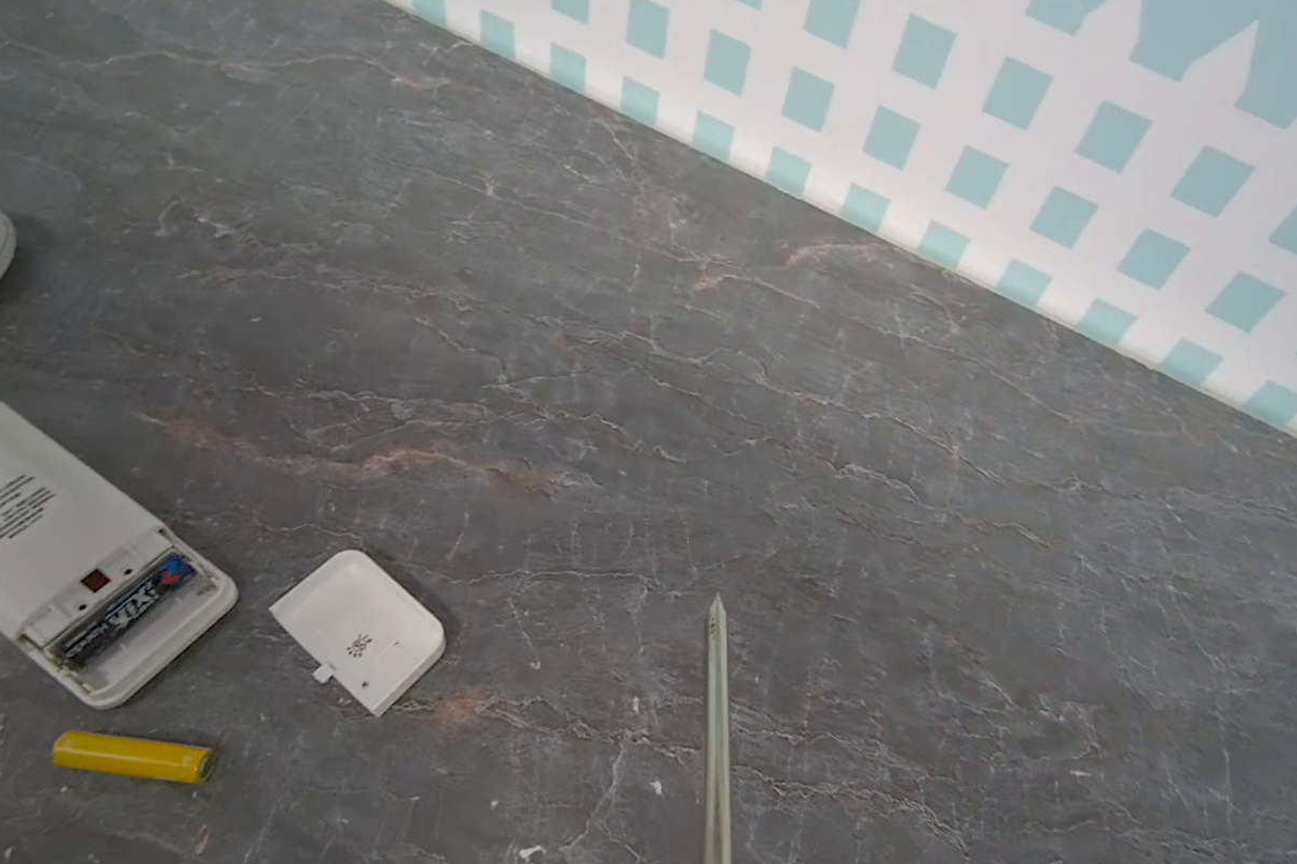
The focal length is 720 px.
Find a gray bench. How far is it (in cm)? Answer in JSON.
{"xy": [1044, 569], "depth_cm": 35.1}
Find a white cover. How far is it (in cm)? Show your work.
Location: (359, 631)
Edges: (306, 577), (413, 684)
Apparent size = √((413 - 306)² + (684 - 577)²) = 151 px
Physical size ≈ 5.7 cm
Distance from the camera = focal length · physical size / apparent size = 720 · 5.7 / 151 = 27.2 cm
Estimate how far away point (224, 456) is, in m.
0.299
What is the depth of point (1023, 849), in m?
0.275
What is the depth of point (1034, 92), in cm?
42.1
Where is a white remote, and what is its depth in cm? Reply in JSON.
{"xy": [12, 524], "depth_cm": 25.1}
